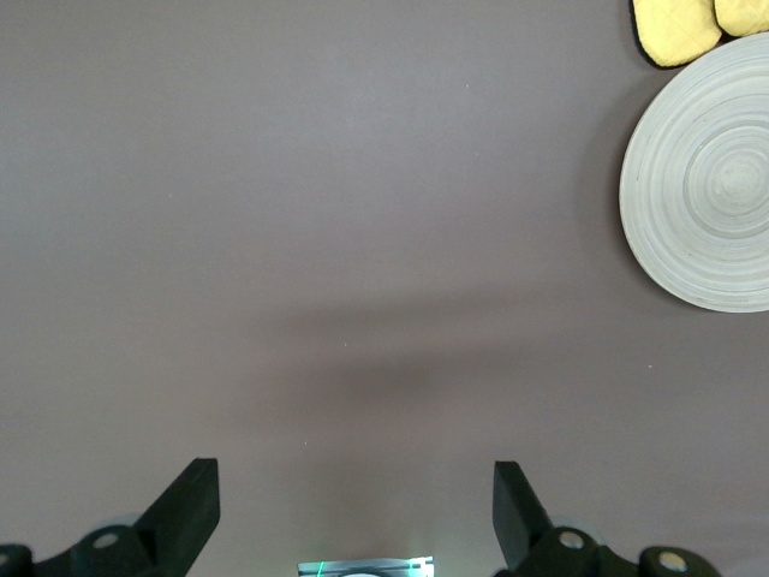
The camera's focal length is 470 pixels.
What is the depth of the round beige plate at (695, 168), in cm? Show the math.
True size: about 26.7 cm
Opposite edges: (694, 63), (694, 303)
Apparent size = 303 - 63 = 240 px
Depth = focal length * true size / apparent size = 470 * 26.7 / 240 = 52.3 cm
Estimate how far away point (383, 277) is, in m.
0.572
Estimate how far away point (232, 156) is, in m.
0.547
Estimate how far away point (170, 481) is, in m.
0.648
